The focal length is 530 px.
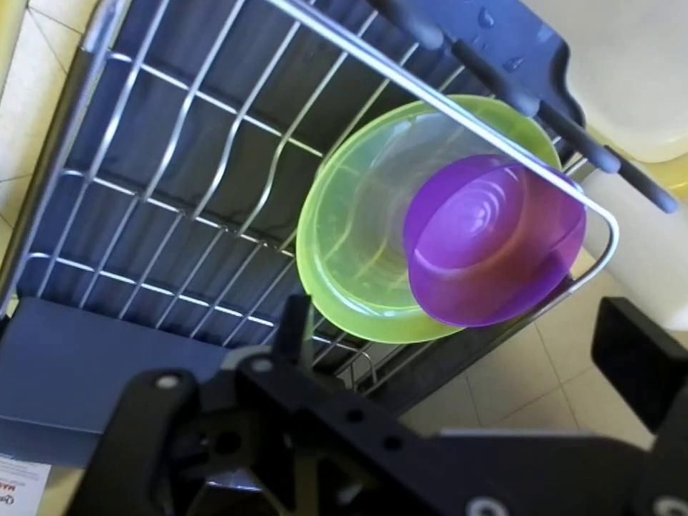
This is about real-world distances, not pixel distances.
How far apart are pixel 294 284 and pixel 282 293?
0.044ft

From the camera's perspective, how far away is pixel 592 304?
511 millimetres

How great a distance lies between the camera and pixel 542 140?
1.048 ft

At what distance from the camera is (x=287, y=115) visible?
32.2cm

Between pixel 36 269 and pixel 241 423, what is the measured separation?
32.9cm

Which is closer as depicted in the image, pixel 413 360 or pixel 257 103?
pixel 257 103

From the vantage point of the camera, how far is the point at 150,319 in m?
0.430

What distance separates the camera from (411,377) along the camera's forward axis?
471 mm

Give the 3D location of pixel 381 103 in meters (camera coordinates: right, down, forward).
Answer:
(0.023, -0.094, 0.320)

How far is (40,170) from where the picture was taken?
0.244 meters

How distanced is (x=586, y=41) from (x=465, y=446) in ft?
1.732

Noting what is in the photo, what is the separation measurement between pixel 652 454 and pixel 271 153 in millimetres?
294

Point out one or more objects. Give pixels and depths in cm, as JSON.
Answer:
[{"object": "plate rack", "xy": [135, 150], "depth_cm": 33.1}, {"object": "purple bowl", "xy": [492, 244], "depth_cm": 38.0}, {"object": "white soap dispenser", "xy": [686, 264], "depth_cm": 36.5}, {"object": "larger green bowl", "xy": [357, 223], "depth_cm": 35.7}]

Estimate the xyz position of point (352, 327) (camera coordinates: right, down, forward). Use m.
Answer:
(0.006, 0.048, 0.365)

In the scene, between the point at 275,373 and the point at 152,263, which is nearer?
the point at 275,373

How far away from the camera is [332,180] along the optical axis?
327mm

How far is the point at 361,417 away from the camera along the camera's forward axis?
9.0 cm

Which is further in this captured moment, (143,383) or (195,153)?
(195,153)
